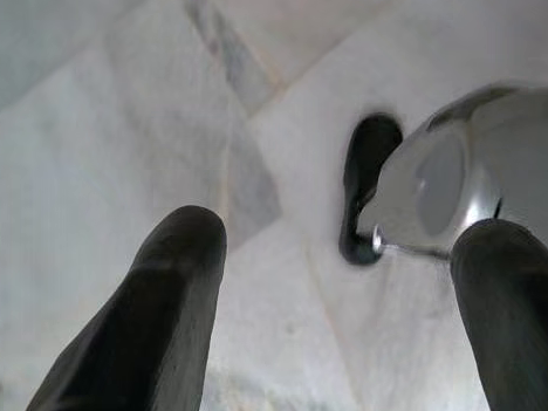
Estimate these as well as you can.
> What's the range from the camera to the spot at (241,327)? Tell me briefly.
About 64.9 cm from the camera.
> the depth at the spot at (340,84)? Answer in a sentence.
That's 61.5 cm.
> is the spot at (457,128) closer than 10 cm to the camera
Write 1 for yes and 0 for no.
0
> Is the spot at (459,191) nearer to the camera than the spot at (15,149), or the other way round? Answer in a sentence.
The spot at (459,191) is in front.
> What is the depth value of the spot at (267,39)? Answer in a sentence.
Its depth is about 61.9 cm.
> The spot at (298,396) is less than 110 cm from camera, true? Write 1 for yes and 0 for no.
1
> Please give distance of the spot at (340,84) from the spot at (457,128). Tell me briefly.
roughly 37.7 cm
